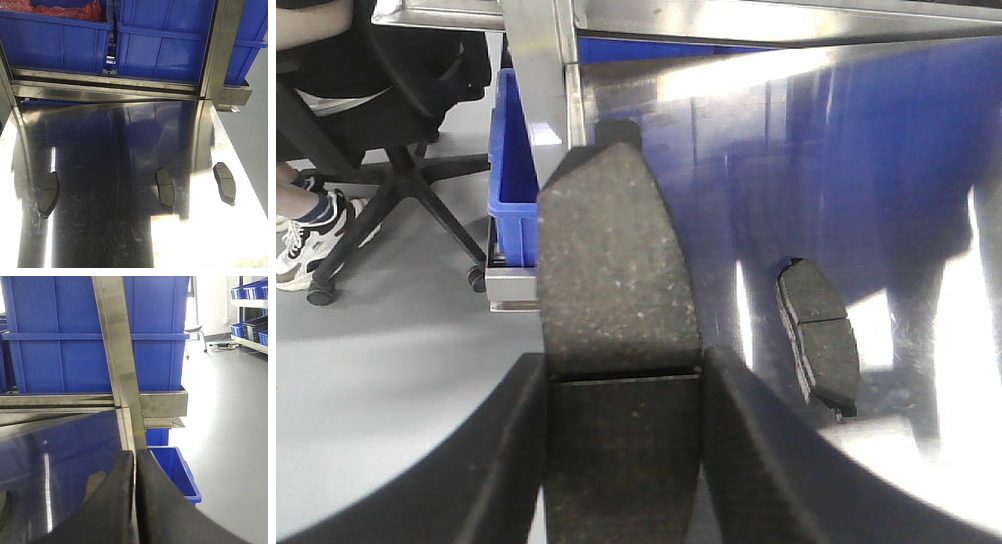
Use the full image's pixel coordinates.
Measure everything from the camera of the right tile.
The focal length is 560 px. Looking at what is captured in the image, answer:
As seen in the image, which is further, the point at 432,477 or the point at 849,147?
the point at 849,147

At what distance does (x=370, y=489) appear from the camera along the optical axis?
1.06 metres

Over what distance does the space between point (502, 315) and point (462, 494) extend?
124.5 centimetres

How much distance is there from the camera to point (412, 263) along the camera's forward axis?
53.58 inches

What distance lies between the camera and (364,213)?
4.164ft

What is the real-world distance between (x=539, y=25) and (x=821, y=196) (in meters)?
0.30

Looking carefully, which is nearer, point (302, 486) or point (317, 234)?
point (302, 486)

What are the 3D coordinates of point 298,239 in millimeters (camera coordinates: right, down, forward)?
(-730, -21, 1259)

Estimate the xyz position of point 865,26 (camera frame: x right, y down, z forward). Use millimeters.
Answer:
(243, -226, 569)

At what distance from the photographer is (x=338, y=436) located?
1.11 meters

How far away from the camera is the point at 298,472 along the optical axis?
107.5 centimetres

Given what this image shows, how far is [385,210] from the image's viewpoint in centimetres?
129.3

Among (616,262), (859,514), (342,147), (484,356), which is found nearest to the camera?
(859,514)

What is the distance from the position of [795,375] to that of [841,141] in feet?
0.76

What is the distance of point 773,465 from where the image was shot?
2.83 inches

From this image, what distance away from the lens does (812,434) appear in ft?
0.27

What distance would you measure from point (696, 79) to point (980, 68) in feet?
0.93

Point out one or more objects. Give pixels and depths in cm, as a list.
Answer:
- office chair [402,136]: 102.1 cm
